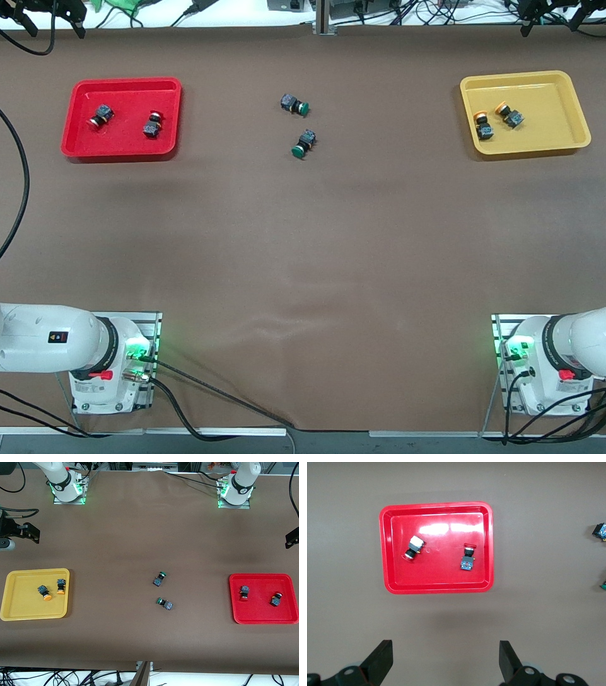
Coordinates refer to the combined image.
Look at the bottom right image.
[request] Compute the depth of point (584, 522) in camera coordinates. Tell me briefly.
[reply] The depth of point (584, 522) is 535 millimetres.
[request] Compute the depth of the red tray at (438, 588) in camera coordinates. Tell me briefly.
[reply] The depth of the red tray at (438, 588) is 552 millimetres.
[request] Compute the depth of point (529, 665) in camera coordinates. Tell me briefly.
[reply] The depth of point (529, 665) is 594 millimetres.
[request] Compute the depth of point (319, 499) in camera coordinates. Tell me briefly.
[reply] The depth of point (319, 499) is 552 millimetres.
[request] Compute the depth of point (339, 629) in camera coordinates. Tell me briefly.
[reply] The depth of point (339, 629) is 603 millimetres.
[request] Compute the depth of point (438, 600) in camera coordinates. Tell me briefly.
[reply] The depth of point (438, 600) is 579 millimetres.
